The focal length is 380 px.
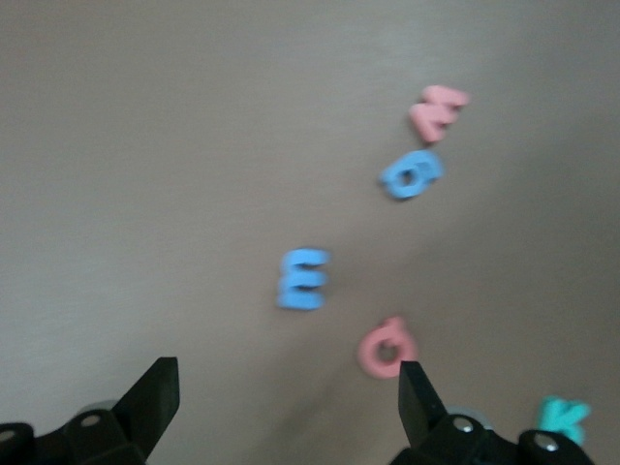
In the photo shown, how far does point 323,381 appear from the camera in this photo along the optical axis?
243 mm

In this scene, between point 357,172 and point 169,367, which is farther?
point 357,172

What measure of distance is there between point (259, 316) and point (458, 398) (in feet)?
0.47

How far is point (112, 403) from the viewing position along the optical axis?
0.761 feet

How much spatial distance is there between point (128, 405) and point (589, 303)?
10.92 inches

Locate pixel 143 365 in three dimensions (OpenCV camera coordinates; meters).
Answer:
(-0.107, 0.082, 0.237)

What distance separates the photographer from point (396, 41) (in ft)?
0.78

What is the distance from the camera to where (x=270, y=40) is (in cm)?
23.4

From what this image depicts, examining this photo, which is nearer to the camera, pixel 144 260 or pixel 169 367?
pixel 169 367

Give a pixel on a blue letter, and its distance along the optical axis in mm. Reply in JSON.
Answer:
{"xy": [304, 279], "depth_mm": 233}

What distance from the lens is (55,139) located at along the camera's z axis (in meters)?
0.23

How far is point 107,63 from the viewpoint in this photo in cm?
23.1

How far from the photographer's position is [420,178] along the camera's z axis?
23.5 centimetres

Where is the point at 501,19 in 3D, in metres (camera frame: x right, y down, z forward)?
(0.122, -0.141, 0.241)

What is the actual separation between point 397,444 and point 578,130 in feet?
0.79

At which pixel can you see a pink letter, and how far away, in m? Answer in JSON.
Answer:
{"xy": [386, 346], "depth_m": 0.243}

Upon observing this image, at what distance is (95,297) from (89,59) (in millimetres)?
148

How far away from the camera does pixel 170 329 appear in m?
0.24
